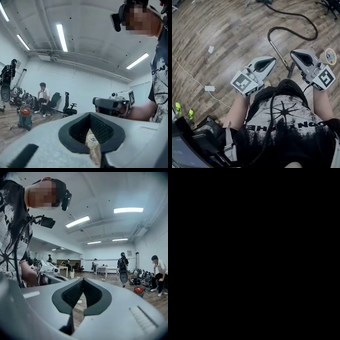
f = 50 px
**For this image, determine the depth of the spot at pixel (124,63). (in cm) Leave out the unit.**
299

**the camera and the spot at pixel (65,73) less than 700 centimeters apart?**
yes

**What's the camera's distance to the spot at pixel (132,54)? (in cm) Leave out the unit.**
217

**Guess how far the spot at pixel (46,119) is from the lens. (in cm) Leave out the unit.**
156

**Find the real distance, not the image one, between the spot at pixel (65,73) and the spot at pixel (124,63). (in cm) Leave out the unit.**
380

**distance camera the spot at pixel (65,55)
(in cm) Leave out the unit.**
321

